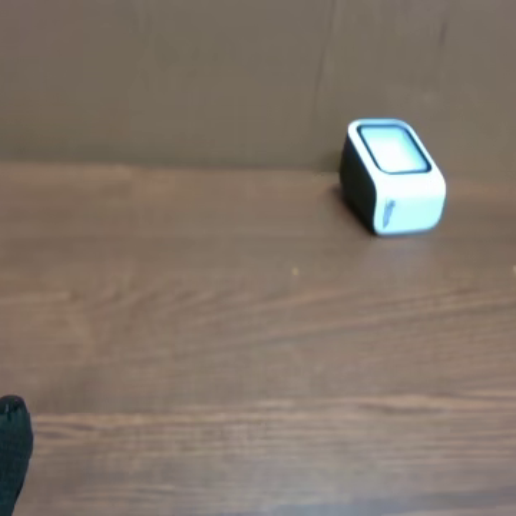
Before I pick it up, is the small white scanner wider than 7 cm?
yes
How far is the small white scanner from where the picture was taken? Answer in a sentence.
The range from the camera to the small white scanner is 49.7 cm.
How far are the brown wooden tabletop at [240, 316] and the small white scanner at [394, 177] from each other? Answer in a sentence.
The estimated distance from the small white scanner to the brown wooden tabletop is 23.5 cm.
